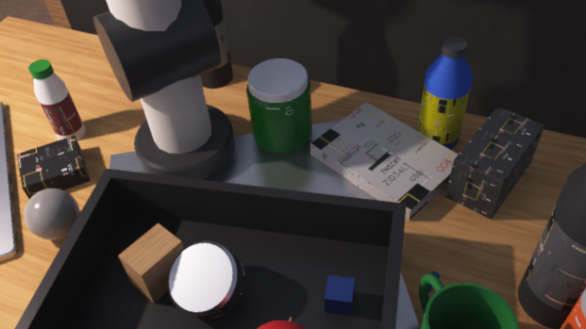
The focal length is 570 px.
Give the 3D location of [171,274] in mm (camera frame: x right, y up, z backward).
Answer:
(-139, -126, -643)

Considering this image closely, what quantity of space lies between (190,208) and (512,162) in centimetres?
40.7

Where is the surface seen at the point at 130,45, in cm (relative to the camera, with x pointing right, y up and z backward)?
(-18.4, 13.5, -64.3)

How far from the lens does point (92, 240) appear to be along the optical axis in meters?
0.684

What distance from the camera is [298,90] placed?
75.6 cm

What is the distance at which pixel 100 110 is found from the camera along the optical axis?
92.0 cm

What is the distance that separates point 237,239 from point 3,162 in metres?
0.386

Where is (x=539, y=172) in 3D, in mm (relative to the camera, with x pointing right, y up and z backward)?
(338, -10, -778)

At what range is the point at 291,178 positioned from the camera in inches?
31.26

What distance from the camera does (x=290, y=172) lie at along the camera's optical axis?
2.630 feet

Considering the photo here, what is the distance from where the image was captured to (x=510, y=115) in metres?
0.752

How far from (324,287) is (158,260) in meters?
0.196

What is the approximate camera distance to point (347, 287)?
0.633 metres

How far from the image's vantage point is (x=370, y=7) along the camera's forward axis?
979mm

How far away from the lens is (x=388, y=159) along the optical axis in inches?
30.63
